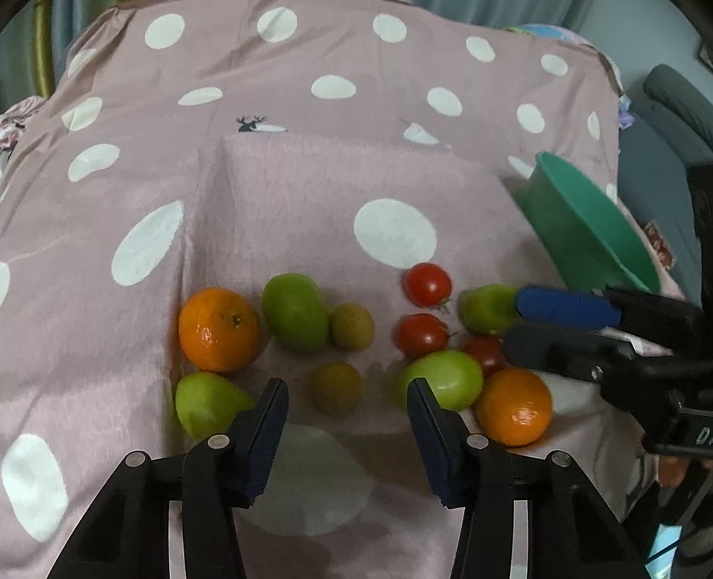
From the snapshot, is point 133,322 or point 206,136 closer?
point 133,322

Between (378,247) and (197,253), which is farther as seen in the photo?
(378,247)

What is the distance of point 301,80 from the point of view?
1.257 ft

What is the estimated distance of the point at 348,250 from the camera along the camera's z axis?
21.6 cm

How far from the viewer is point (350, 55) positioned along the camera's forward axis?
15.44 inches

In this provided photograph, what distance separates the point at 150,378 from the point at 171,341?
2.2 cm

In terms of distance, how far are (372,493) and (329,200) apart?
0.209m

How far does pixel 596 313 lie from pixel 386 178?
0.207 m

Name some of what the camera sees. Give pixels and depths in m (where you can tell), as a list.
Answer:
- grey sofa (679, 110)
- brown fruit (335, 386): 0.140 m
- green bowl (587, 220)
- pink dotted cloth (304, 182): 0.236 m

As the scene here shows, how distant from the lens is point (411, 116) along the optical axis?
0.397m

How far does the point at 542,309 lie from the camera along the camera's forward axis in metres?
0.133

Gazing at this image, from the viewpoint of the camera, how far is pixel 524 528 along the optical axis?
0.359ft

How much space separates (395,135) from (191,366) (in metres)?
0.338

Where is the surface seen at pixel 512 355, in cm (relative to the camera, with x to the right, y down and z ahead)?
(5.9, 2.4, 9.9)

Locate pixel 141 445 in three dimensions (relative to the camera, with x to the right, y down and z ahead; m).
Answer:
(-0.097, 0.069, 0.093)

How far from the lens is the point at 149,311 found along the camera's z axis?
0.422 feet

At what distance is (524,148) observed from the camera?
18.02 inches

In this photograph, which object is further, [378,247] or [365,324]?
[378,247]
